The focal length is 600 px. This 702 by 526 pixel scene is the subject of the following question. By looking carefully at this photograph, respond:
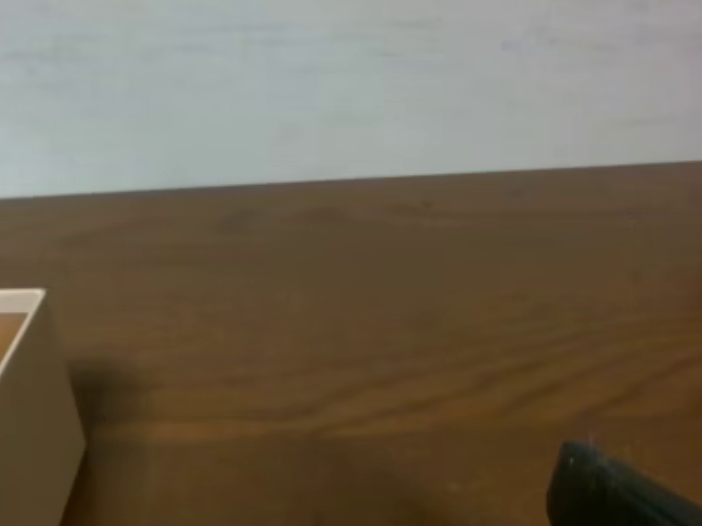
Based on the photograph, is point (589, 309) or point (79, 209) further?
point (79, 209)

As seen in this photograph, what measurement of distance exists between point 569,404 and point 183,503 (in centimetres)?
22.4

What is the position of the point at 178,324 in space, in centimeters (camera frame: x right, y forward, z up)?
(-12.3, 40.9, -4.4)

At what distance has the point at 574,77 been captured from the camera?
2.055 ft

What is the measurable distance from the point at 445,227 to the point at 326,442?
0.915 feet

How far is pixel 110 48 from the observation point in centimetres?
51.9

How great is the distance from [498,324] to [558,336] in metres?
0.04

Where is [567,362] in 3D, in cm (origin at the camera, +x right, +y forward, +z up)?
(13.4, 39.6, -6.3)

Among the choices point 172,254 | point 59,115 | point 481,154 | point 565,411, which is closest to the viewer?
point 565,411

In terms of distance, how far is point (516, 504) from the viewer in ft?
0.98

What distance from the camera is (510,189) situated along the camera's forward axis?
24.72 inches

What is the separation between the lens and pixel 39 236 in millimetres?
512

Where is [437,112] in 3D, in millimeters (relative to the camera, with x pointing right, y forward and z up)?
(85, 617, 152)

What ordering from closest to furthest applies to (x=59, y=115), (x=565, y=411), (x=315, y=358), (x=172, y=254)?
1. (x=565, y=411)
2. (x=315, y=358)
3. (x=172, y=254)
4. (x=59, y=115)

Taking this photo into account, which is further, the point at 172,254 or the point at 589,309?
the point at 172,254

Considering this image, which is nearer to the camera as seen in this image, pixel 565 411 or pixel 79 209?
pixel 565 411

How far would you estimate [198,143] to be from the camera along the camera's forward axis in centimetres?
58.3

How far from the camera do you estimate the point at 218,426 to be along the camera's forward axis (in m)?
0.33

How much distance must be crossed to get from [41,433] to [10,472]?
1.36 inches

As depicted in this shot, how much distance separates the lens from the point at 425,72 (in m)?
0.59

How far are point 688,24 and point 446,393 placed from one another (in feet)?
1.57

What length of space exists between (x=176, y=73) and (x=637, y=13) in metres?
0.44

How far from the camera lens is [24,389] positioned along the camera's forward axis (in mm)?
227
